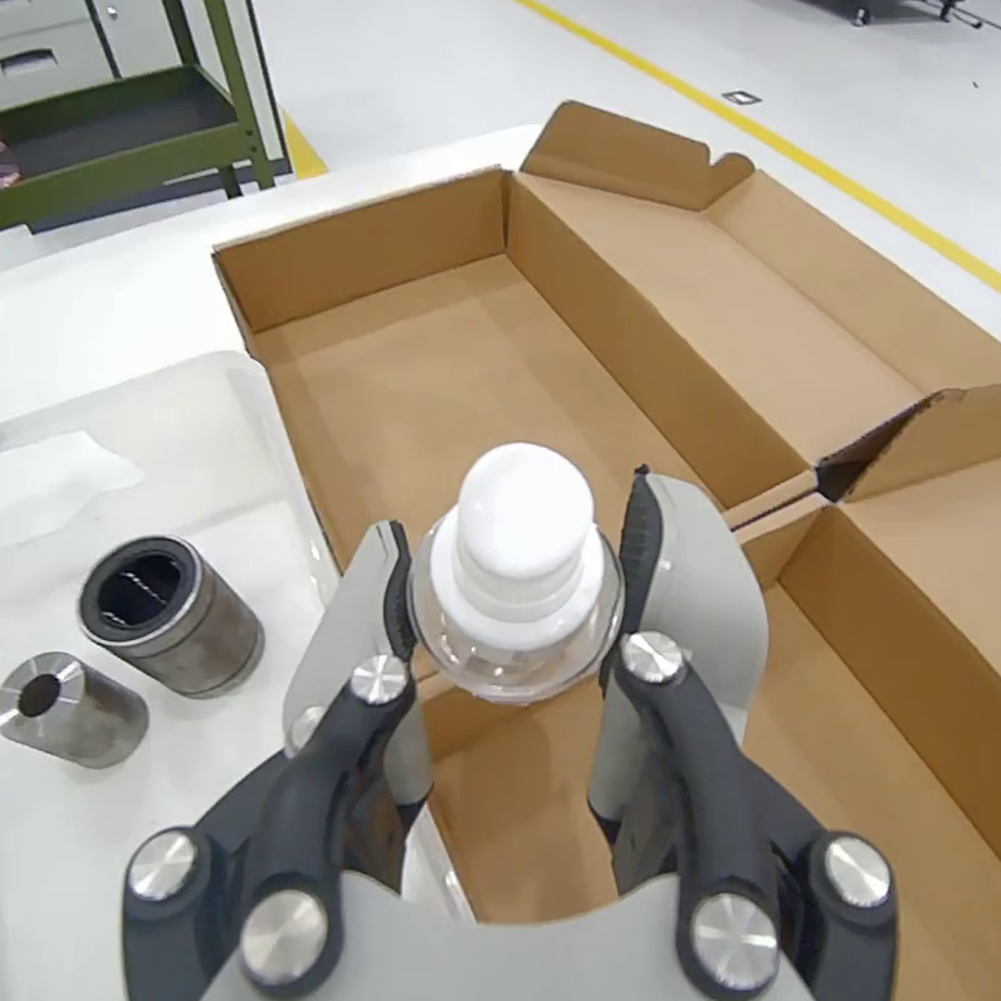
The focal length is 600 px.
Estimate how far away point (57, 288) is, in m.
0.455
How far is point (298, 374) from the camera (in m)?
0.399
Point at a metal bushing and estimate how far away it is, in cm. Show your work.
Location: (57, 703)
Opposite edges: (6, 678), (132, 750)
Size in the image = sqrt((132 - 6)^2 + (750 - 678)^2) = 145 px
Real size ≈ 5.9 cm
Distance from the camera = focal length * real size / size in the image = 600 * 5.9 / 145 = 24.4 cm
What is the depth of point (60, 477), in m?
0.270
